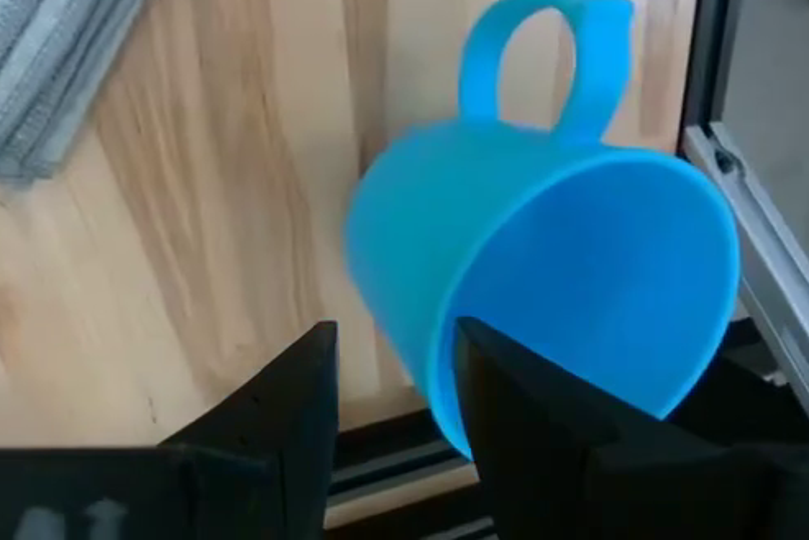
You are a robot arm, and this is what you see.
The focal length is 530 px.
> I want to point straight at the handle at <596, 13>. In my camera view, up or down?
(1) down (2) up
(2) up
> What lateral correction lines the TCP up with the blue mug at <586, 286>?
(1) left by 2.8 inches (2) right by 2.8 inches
(2) right by 2.8 inches
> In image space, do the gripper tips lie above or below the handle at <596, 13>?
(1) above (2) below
(2) below
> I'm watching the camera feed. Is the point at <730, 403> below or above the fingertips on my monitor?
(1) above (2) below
(2) below
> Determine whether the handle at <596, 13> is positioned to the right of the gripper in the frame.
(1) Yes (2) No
(1) Yes
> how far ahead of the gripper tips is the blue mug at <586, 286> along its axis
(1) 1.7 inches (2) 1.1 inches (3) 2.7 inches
(3) 2.7 inches
